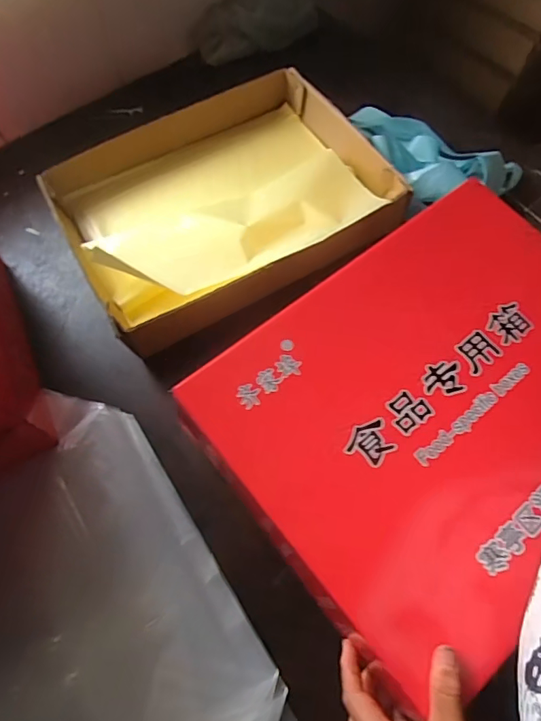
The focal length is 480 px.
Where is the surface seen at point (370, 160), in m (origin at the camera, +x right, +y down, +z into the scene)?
(0.152, -0.305, 0.733)

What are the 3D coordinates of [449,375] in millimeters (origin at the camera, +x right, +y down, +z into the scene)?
(172, 15, 462)

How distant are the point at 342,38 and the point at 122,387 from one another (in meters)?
1.003

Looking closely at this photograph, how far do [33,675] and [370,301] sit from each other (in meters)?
0.513

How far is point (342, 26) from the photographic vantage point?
1.115m

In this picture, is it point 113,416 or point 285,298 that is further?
point 285,298

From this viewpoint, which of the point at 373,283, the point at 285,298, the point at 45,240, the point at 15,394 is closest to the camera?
the point at 373,283

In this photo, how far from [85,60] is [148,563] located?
3.124 ft

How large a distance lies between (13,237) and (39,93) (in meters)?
0.352

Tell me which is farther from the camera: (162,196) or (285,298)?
(162,196)

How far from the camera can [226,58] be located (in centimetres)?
101.6

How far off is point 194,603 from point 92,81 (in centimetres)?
101.4

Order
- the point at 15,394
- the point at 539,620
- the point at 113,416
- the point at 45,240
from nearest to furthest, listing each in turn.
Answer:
the point at 539,620
the point at 15,394
the point at 113,416
the point at 45,240

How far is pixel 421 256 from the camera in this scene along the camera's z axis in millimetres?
516

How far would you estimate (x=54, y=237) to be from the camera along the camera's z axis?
791 mm

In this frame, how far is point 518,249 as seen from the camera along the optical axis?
517 mm

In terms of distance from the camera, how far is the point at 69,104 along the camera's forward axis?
3.286ft

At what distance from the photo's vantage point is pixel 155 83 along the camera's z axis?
3.383 ft

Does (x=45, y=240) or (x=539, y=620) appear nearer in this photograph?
(x=539, y=620)

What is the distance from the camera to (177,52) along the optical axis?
99.3 centimetres

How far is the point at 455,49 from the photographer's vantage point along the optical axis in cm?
116.4

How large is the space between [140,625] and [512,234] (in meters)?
0.580

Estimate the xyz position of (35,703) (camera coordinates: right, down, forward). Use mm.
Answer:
(-231, 337, 472)
